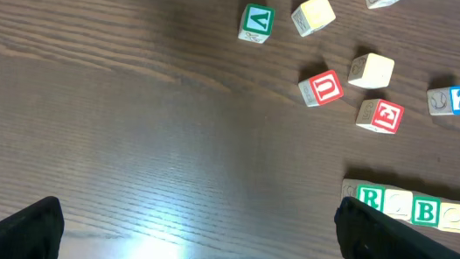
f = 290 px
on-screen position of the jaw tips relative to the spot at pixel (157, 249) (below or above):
above
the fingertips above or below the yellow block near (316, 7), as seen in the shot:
below
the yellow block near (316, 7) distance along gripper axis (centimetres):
25
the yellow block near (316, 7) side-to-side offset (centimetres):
right 13
